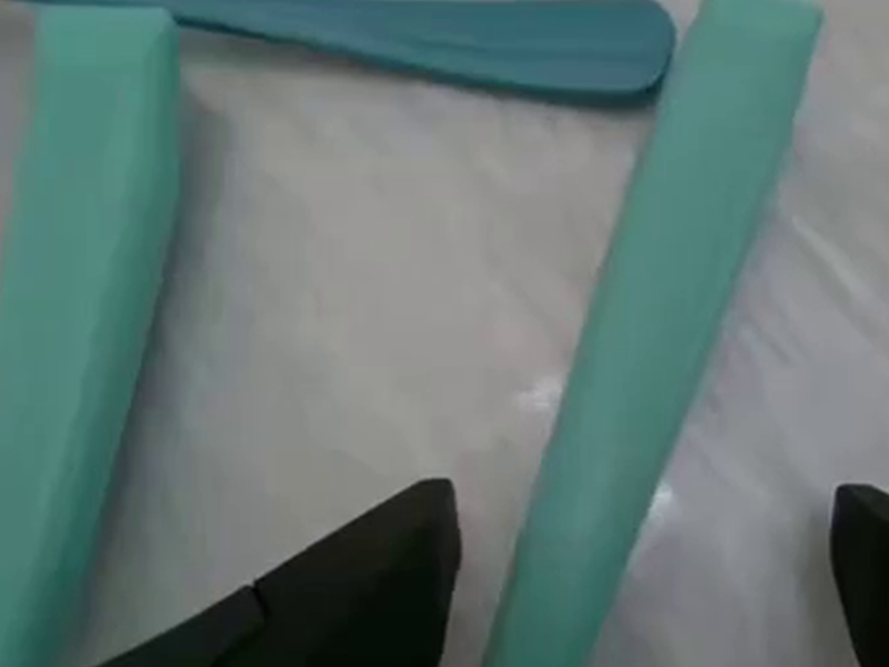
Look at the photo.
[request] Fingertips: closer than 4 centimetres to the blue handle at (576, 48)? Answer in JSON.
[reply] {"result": false}
